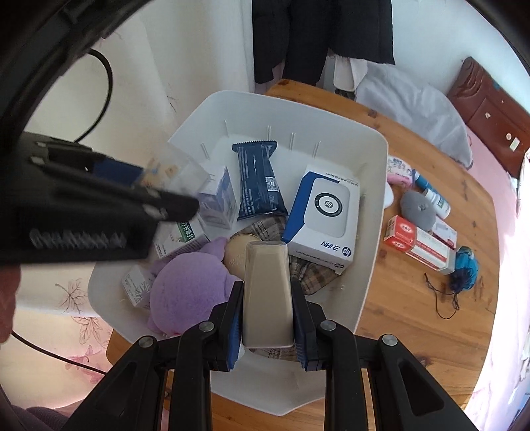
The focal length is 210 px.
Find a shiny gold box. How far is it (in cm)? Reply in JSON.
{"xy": [267, 292], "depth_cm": 9.7}
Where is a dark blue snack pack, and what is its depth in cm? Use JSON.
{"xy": [258, 182], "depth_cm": 24.5}
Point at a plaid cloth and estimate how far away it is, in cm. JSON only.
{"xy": [311, 272], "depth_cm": 21.4}
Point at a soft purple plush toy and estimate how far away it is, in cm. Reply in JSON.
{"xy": [189, 288], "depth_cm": 16.2}
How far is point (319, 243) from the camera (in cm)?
20.0
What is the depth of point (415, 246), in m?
0.221
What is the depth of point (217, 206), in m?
0.202
